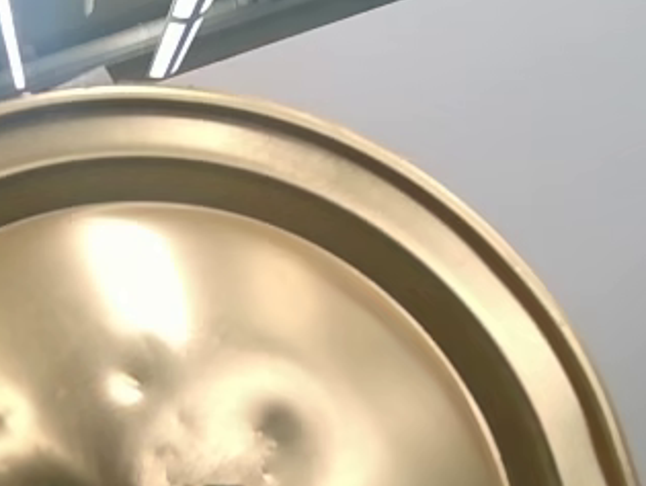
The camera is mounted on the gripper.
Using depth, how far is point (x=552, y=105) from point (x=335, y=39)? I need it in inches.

Point (x=335, y=39) lies at a distance from point (x=552, y=105) of about 5.7 inches.

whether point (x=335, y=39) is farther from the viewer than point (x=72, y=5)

nope

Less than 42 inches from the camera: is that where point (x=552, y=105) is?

yep

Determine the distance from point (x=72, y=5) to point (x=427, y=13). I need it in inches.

Straight-line distance, point (x=72, y=5) to point (x=427, y=13): 130.4 inches.

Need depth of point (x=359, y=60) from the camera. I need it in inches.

The distance between the camera and point (x=359, y=60) comes out to 19.1 inches.

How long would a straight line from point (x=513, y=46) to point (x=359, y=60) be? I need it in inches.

The vector from point (x=513, y=46) to point (x=359, y=60) has a length of 3.9 inches.

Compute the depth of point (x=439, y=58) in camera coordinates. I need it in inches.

Looking through the camera, point (x=439, y=58) is about 19.7 inches away.

